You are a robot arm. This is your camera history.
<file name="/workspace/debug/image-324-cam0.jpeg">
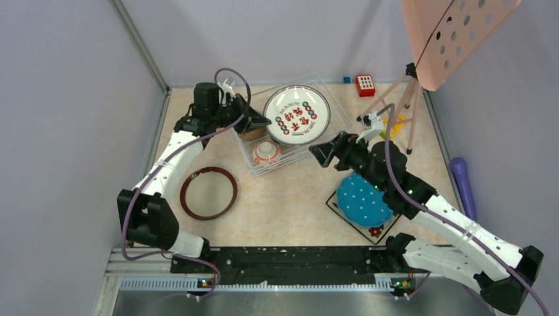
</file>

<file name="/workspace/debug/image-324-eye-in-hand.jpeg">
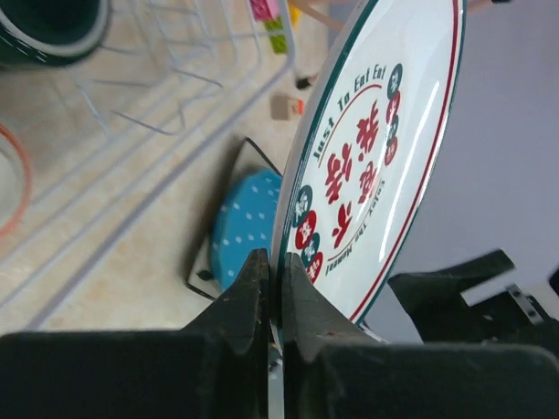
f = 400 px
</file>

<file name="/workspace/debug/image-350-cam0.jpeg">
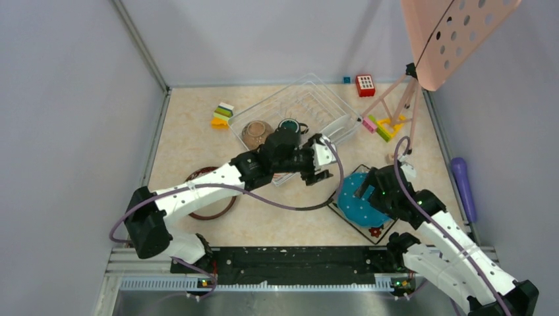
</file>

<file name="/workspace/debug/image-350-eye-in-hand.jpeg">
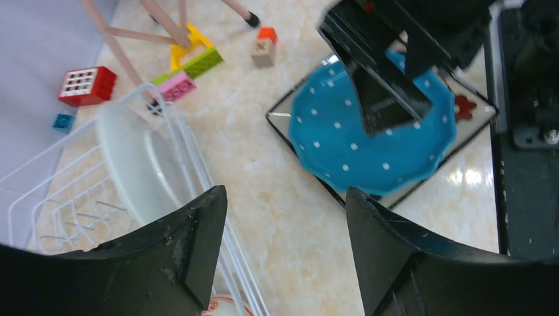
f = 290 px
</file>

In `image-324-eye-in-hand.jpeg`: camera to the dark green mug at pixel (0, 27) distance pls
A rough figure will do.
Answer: about 18 cm
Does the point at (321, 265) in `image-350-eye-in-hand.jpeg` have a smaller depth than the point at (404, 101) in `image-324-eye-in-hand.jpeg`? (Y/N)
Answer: N
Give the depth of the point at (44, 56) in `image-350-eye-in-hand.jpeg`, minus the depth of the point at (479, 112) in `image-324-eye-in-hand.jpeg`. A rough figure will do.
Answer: -17 cm
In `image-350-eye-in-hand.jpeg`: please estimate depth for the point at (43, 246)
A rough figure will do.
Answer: about 48 cm
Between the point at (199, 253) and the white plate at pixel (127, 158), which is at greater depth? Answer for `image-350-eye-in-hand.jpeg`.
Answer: the white plate at pixel (127, 158)
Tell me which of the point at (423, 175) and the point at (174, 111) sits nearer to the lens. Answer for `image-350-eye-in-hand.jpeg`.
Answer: the point at (423, 175)
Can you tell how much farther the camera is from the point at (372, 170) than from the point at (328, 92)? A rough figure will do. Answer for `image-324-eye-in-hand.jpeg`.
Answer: about 10 cm
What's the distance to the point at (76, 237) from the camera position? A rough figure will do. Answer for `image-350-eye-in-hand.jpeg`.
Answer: about 47 cm
